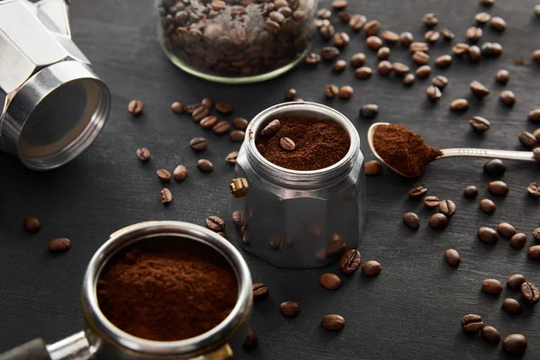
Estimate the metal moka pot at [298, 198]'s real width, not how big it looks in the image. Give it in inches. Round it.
3 inches
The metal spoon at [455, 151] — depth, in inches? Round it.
26 inches
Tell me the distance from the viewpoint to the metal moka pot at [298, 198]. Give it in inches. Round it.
22 inches
